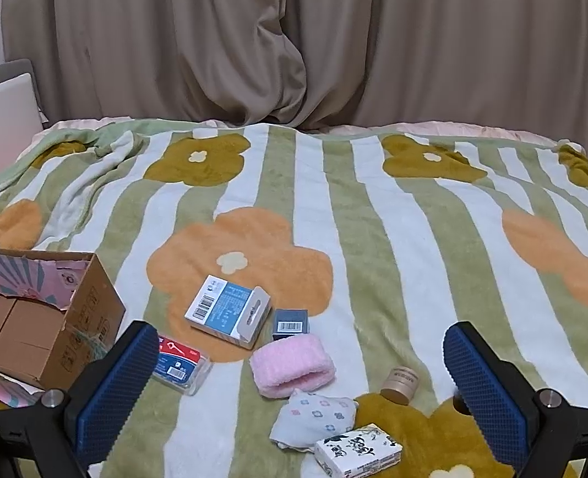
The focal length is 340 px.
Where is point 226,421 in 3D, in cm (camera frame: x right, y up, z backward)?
(-6.9, -18.5, -30.1)

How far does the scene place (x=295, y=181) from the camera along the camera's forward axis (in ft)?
2.242

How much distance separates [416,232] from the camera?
0.473 m

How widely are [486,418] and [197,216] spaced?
55.0 cm

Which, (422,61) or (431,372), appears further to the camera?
(422,61)

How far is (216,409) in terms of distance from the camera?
1.020 feet

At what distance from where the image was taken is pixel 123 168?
2.465 feet

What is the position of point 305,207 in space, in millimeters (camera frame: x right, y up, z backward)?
(21, 57, -606)

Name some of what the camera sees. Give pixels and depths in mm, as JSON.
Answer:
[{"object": "pink cloth roll", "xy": [294, 365], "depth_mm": 307}, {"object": "small blue box", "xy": [291, 322], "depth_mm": 365}, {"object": "blue-white carton", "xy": [229, 311], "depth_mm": 382}, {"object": "green-striped flower blanket", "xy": [409, 239], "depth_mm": 467}, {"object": "floral pouch", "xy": [313, 415], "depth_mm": 270}, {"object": "patterned tissue pack", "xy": [357, 452], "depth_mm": 235}]

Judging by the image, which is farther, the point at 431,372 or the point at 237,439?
the point at 431,372

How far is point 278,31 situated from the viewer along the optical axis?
2.706ft

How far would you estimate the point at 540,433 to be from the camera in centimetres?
5.2

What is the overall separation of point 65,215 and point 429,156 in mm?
825

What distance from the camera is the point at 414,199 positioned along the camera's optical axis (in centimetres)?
53.3

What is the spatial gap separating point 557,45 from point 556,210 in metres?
0.751

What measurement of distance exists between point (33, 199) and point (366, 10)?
0.971 metres

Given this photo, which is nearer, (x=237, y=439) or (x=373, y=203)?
(x=237, y=439)

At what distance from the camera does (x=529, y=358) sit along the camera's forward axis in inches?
12.56
